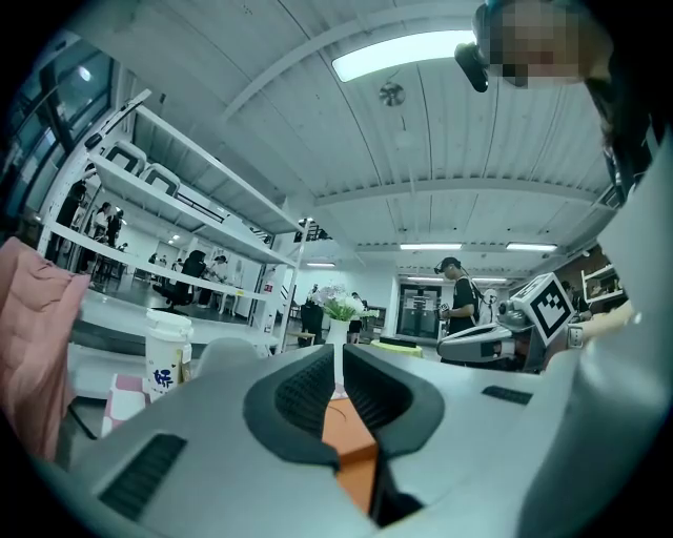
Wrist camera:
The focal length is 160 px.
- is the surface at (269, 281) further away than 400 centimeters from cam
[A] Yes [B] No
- B
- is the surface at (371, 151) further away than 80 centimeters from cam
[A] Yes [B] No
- A
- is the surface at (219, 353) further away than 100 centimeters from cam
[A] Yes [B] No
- B
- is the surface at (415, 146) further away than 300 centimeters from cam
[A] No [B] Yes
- A
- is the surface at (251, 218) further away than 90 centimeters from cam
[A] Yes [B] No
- A
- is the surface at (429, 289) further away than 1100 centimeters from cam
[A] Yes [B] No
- B
